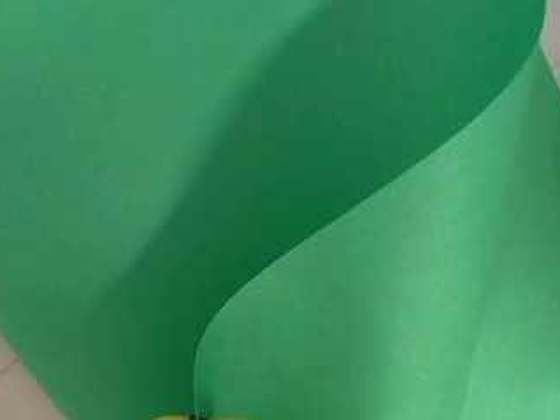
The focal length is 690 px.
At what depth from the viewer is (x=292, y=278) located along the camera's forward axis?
0.10 meters

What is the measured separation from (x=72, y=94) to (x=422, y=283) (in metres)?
0.06

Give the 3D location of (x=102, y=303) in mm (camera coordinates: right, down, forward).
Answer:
(-26, 13, 98)

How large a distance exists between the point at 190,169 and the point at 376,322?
35mm

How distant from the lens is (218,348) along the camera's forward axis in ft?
0.33

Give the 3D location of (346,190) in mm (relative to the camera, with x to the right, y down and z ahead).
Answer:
(10, -3, 109)

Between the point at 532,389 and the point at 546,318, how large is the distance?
0.01 m

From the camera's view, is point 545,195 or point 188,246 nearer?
point 188,246

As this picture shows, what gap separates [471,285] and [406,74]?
0.04 metres

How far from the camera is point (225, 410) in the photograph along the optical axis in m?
0.10

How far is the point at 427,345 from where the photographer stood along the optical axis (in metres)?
0.11

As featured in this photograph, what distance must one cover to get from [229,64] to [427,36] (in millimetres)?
32

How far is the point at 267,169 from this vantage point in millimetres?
104

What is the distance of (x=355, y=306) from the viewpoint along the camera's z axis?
0.10 metres

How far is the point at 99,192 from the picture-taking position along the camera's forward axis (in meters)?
0.10

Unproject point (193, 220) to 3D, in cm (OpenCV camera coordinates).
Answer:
(-1.3, 0.2, 10.1)

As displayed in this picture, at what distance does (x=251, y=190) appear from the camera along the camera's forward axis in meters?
0.10

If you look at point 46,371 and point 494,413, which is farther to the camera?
point 494,413

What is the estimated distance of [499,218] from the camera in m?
0.12

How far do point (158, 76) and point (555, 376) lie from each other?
88mm
